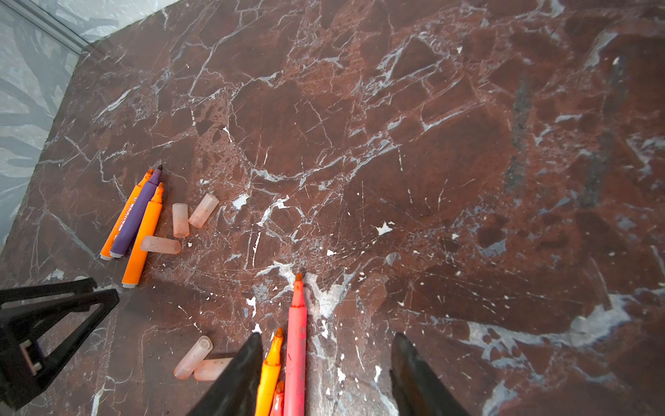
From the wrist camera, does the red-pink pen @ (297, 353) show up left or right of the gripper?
left
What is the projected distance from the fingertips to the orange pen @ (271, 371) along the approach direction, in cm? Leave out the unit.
5.1
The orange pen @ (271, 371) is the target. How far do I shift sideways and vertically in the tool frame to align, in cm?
left by 4.0, down by 10.3
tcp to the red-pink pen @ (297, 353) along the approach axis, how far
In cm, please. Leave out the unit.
5.4
